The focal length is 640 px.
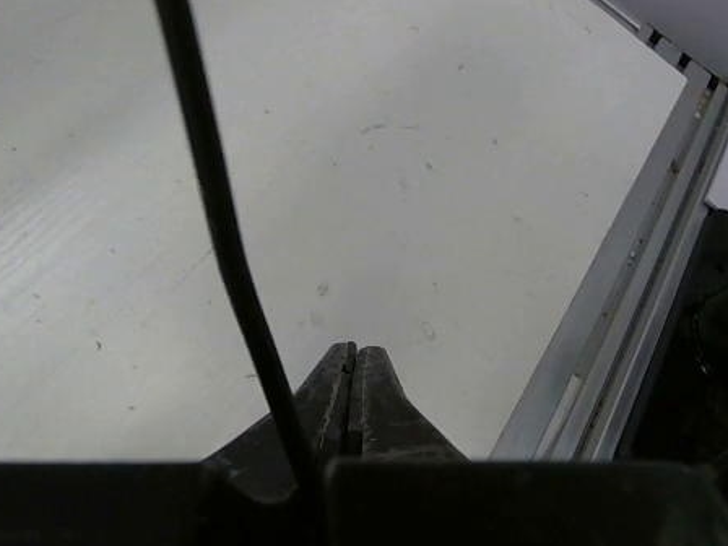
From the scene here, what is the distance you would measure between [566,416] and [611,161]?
17.7 cm

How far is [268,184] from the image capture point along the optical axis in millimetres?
312

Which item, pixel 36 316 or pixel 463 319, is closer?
pixel 36 316

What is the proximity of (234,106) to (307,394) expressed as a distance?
9.71 inches

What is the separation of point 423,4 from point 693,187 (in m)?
0.221

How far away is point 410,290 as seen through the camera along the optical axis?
31.3 cm

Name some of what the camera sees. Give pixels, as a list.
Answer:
- cable (207, 169)

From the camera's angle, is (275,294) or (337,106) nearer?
(275,294)

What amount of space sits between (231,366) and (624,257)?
0.826 feet

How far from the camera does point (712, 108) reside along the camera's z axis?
49.5cm

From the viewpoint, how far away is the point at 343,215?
0.319m

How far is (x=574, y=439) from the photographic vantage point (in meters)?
0.310

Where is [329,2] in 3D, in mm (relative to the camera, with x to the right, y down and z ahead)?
(-20, -159, 380)

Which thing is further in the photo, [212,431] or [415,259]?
[415,259]

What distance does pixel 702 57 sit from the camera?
52.1cm

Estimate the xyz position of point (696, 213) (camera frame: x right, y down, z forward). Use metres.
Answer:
(0.217, -0.039, 0.410)

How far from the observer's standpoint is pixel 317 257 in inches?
11.96

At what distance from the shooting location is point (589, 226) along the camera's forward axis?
37.1 centimetres
